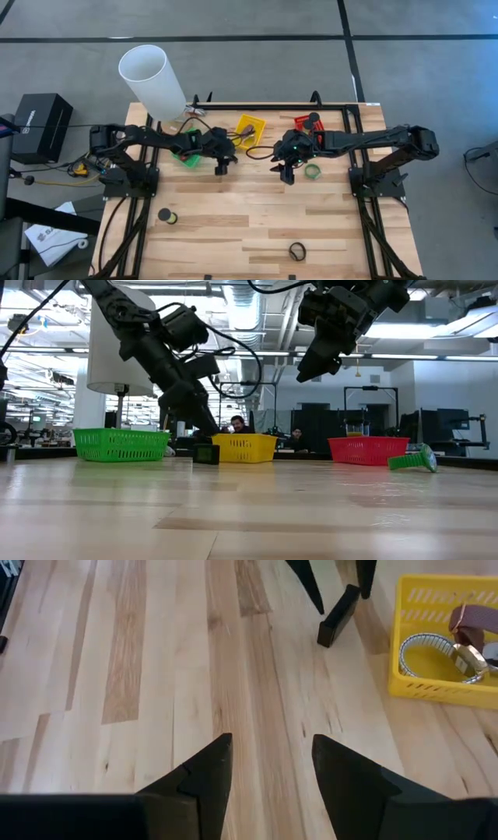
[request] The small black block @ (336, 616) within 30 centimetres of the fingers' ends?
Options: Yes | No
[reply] Yes
